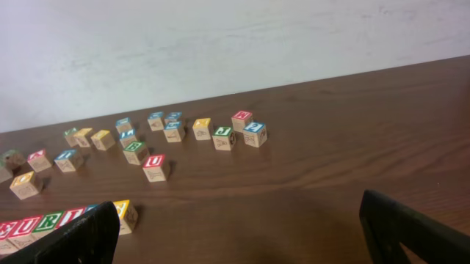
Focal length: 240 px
> Is the block at (255, 134) less than 200 millimetres away from the gripper tips or not? (yes/no)
No.
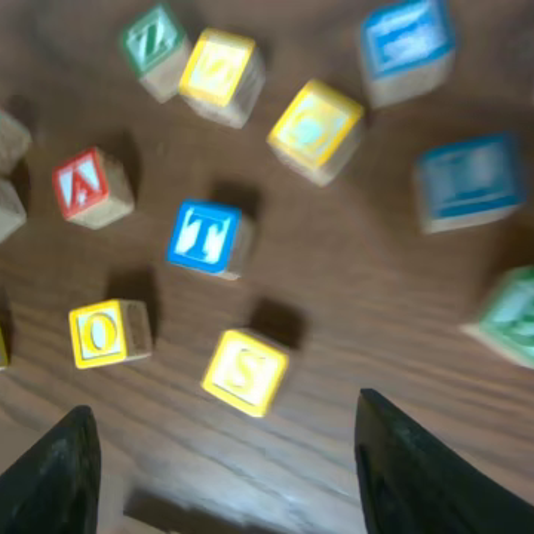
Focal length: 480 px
> Is the yellow cube at (249, 362) less than 200 millimetres away from the gripper tips or not? (yes/no)
Yes.
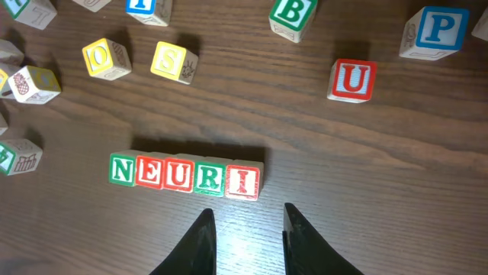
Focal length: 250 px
> Is the red-edged cube at (353, 72) less than 70 millimetres away from the gripper tips or not? (yes/no)
No.
